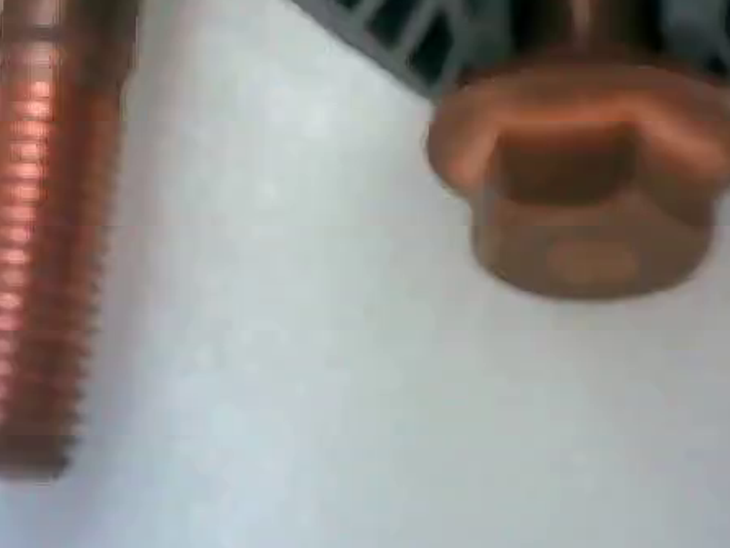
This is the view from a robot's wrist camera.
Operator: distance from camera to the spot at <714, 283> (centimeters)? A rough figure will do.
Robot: 12 centimeters.
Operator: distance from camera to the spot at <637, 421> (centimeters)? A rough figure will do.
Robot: 13 centimeters.
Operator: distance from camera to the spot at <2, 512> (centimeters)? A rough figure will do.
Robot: 13 centimeters.
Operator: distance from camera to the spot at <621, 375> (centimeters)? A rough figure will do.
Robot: 12 centimeters.
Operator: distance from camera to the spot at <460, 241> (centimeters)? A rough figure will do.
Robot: 11 centimeters.
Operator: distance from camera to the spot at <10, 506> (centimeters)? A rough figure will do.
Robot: 13 centimeters.
